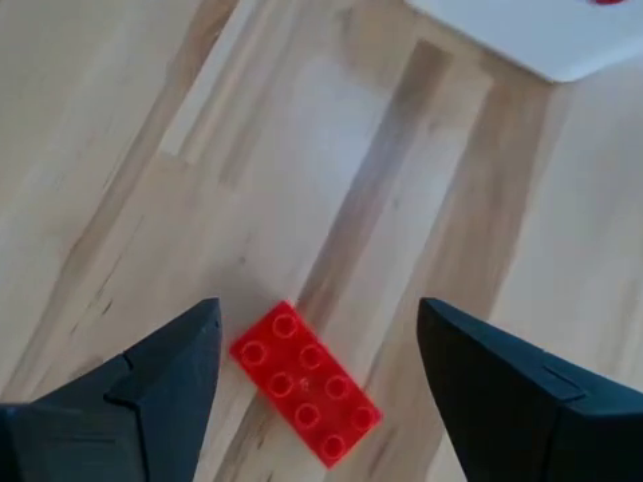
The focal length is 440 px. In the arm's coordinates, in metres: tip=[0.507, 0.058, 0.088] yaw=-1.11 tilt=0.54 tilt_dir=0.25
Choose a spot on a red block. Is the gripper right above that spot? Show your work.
Red block: at (304, 382)
Where the gripper would land: (287, 316)
Offset right in the picture ≈ 0.007 m
Offset up in the picture ≈ -0.026 m
Picture right, in the arm's axes = (cos(yaw), sin(yaw)) = (cos(-1.11), sin(-1.11)) = (0.445, -0.896)
Picture up, in the arm's axes = (-sin(yaw), cos(yaw)) = (0.896, 0.445)
Move = offset right * picture right + offset up * picture up = 0.007 * (0.445, -0.896) + (-0.026) * (0.896, 0.445) = (-0.020, -0.018) m
Goal = tip + move = (0.507, 0.058) + (-0.020, -0.018) = (0.487, 0.040) m
Length of the move = sqrt((-0.020)^2 + (-0.018)^2) = 0.027 m
Lined up (within 0.02 m)? 0.027 >= 0.02, so no
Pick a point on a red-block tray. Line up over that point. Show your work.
Red-block tray: at (543, 34)
Where the gripper would land: (287, 316)
Offset right in the picture ≈ 0.117 m
Offset up in the picture ≈ 0.127 m
Picture right, in the arm's axes = (cos(yaw), sin(yaw)) = (cos(-1.11), sin(-1.11)) = (0.445, -0.896)
Picture up, in the arm's axes = (-sin(yaw), cos(yaw)) = (0.896, 0.445)
Move = offset right * picture right + offset up * picture up = 0.117 * (0.445, -0.896) + 0.127 * (0.896, 0.445) = (0.166, -0.048) m
Goal = tip + move = (0.507, 0.058) + (0.166, -0.048) = (0.673, 0.010) m
Length of the move = sqrt(0.166^2 + (-0.048)^2) = 0.173 m
Lined up before moving (within 0.02 m)? 0.173 >= 0.02, so no
